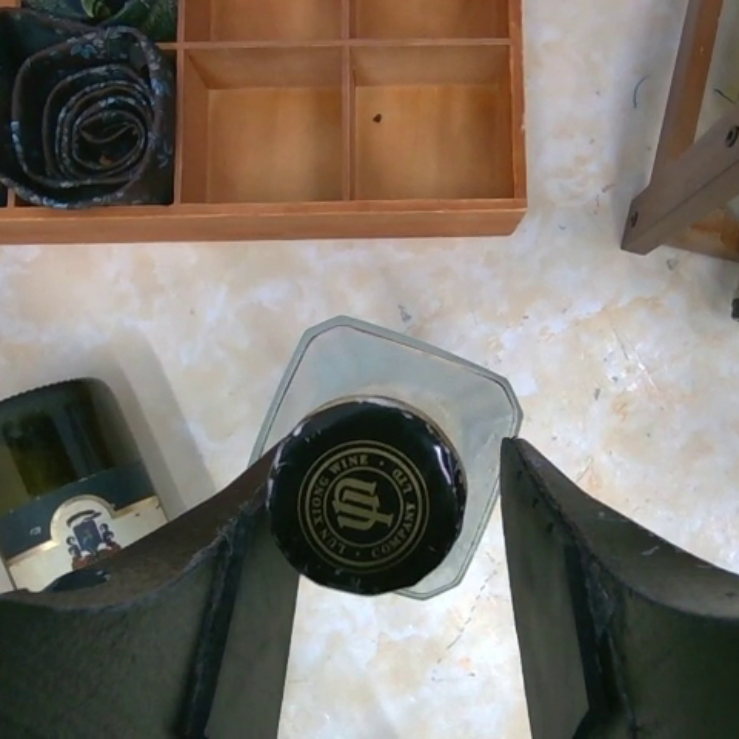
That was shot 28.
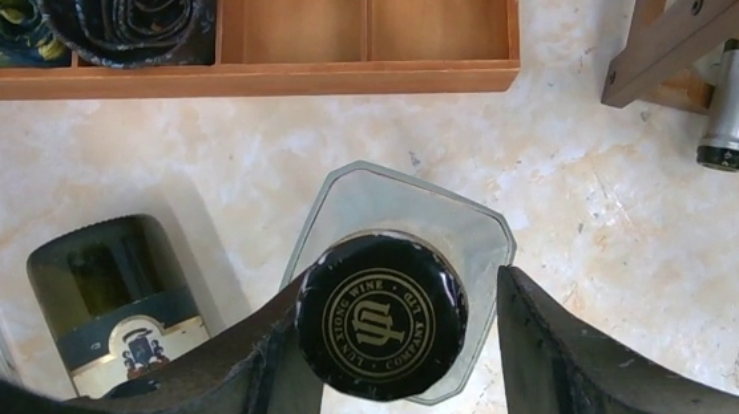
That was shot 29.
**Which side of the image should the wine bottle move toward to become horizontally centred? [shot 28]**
right

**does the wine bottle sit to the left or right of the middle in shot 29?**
left

